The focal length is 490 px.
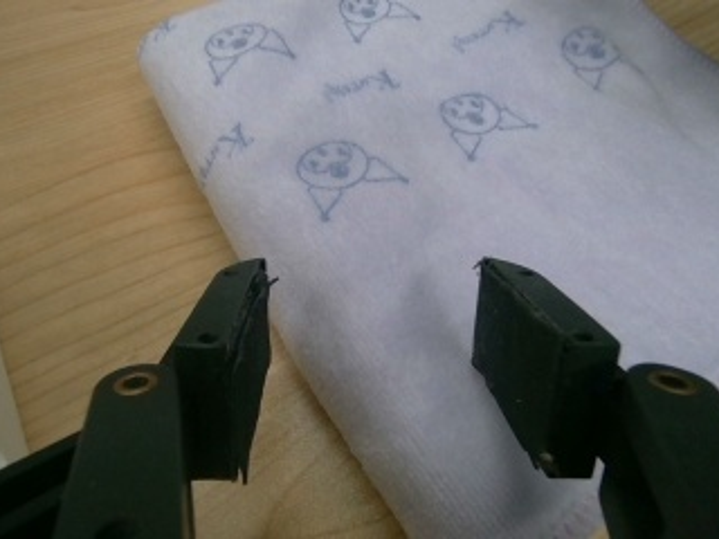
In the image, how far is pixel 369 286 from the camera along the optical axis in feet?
0.391

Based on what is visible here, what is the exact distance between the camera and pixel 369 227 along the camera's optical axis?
125 mm

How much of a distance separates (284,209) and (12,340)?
8.6 centimetres

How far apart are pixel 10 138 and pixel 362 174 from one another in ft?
0.434

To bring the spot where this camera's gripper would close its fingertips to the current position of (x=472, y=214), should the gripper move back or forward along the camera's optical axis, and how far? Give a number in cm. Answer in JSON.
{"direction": "forward", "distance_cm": 2.4}

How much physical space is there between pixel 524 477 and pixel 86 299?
0.123 m

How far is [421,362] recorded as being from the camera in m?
0.106

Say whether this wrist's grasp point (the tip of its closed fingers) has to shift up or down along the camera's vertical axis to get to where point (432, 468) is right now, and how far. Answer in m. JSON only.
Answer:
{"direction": "down", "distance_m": 0.033}

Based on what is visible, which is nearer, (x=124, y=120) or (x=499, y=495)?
(x=499, y=495)

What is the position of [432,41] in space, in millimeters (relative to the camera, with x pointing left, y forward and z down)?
(-25, 168, -78)

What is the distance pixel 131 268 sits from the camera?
0.144 m

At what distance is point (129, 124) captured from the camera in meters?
0.173

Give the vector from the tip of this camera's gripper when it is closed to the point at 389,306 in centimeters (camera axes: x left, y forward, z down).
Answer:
(-0.5, 0.5, 0.2)

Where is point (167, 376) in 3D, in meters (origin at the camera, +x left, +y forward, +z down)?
(0.026, 0.065, 0.015)

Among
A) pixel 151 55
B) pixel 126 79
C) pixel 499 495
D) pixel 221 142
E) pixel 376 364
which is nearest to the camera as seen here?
pixel 499 495

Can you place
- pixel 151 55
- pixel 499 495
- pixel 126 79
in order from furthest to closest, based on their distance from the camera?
1. pixel 126 79
2. pixel 151 55
3. pixel 499 495

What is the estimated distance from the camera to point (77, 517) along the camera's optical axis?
44 mm

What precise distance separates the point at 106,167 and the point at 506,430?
15.0 cm

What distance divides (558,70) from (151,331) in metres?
0.152

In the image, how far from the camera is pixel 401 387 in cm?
11.0

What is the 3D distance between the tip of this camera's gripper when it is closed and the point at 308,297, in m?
0.016

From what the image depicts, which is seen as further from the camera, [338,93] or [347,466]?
[338,93]

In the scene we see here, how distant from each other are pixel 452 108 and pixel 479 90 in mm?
13

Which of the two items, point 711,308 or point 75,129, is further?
point 75,129

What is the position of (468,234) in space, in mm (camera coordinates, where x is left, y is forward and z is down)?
(-29, 133, -9)

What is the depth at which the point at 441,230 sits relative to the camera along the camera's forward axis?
0.131 meters

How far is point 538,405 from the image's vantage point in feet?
0.253
